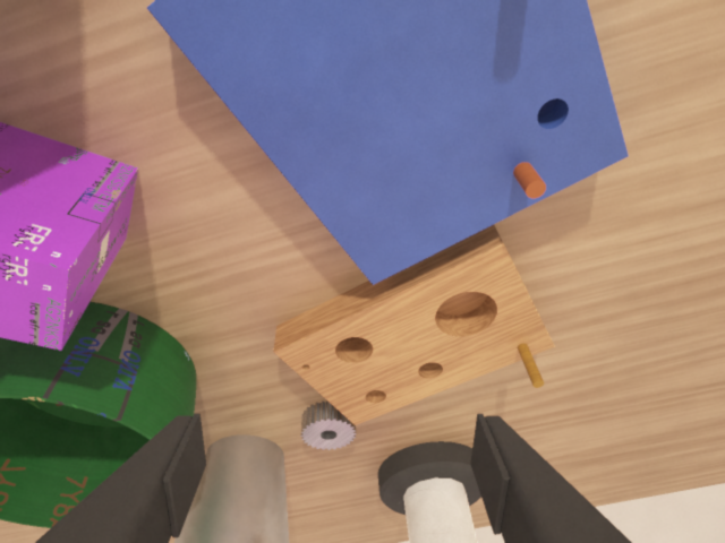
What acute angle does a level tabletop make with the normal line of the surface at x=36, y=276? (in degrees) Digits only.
90
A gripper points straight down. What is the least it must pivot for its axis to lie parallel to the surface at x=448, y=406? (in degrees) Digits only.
90
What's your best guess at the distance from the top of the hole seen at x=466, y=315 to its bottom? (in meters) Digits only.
0.02
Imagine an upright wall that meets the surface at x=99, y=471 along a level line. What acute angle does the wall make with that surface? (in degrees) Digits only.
5
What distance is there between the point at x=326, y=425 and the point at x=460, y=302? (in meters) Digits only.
0.13
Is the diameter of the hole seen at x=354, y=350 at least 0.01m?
Yes
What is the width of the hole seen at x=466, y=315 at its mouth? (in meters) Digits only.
0.03
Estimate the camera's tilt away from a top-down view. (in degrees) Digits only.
39
